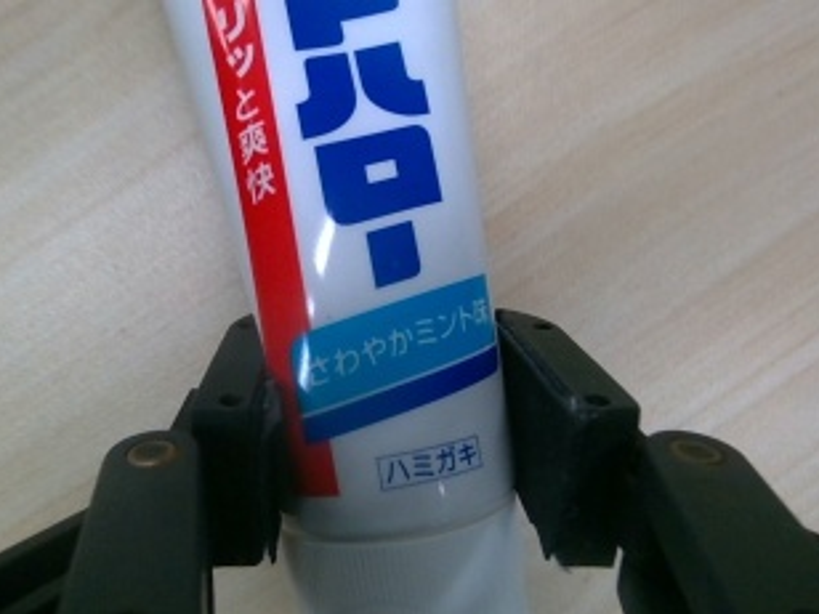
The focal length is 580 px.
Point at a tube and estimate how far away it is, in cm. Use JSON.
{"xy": [328, 86], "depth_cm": 7.1}
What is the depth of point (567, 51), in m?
0.120
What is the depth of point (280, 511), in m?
0.082
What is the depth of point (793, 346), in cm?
12.9
